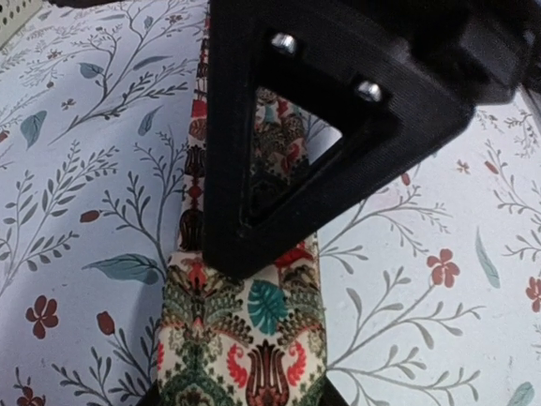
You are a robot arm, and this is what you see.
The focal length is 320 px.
Q1. Left or right of the claw is the fabric near <398, 360>?
A1. Right.

Q2. How far away does the fabric near <398, 360> sit from the point where this was shot (inches)?
A2. Approx. 4.0 inches.

